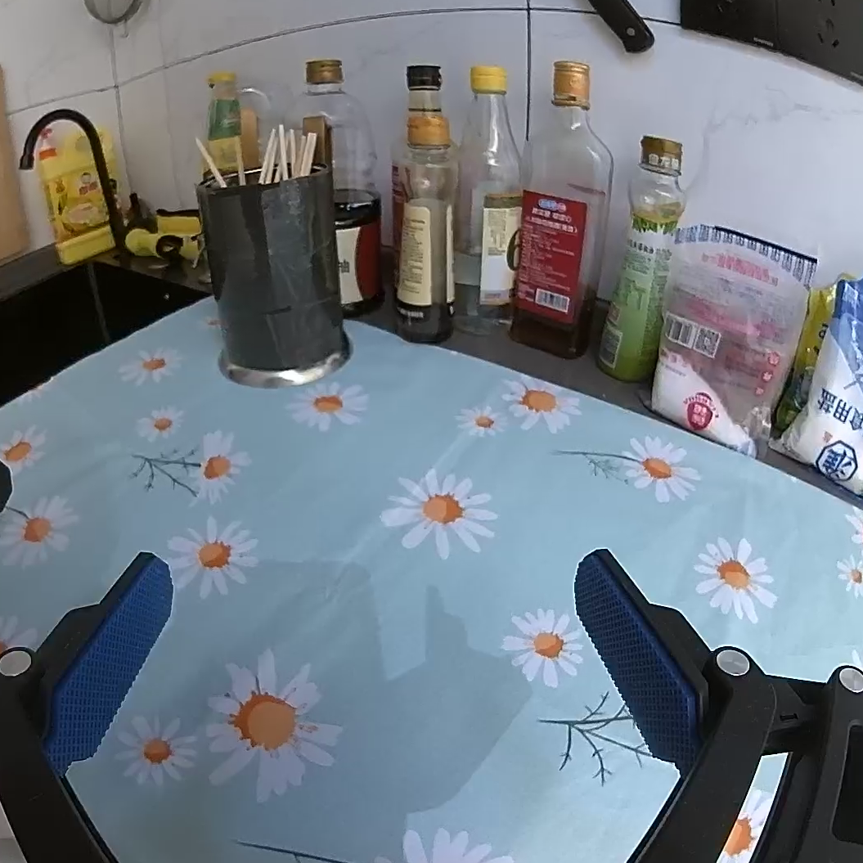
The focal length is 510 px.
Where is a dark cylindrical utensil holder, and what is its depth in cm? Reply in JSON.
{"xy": [270, 239], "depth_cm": 34.0}
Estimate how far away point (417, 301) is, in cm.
42.9
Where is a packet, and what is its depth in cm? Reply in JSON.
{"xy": [738, 290], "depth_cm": 27.9}
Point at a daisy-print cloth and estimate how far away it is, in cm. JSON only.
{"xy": [375, 711], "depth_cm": 19.2}
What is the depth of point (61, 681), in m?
0.06
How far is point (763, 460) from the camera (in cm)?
29.7
